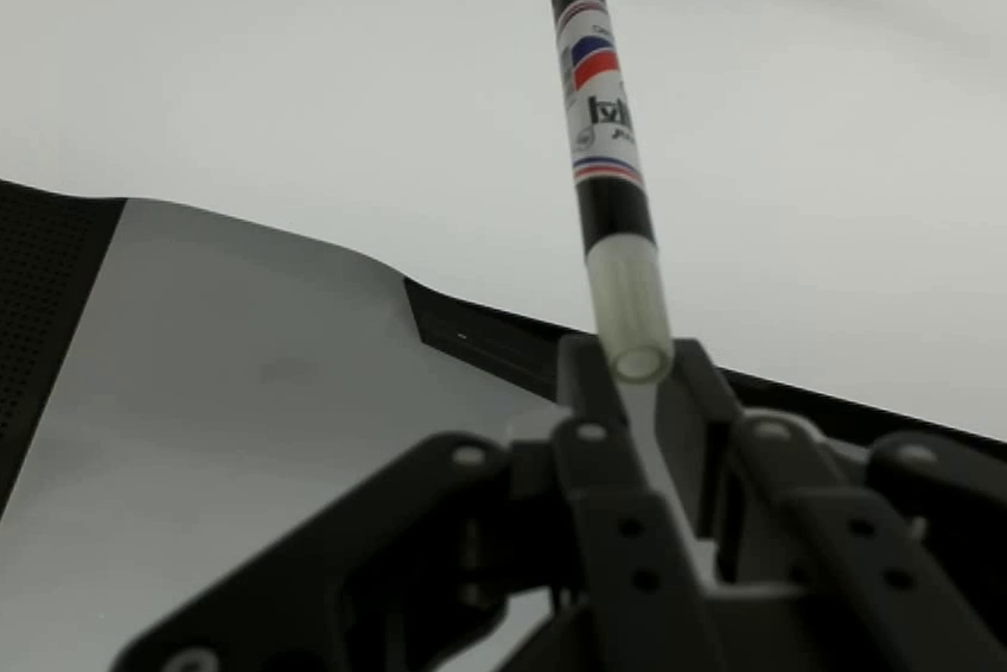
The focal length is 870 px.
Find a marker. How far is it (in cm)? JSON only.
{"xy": [604, 152], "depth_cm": 18.9}
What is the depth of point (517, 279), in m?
0.58
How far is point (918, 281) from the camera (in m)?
0.52
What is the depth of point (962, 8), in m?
0.34
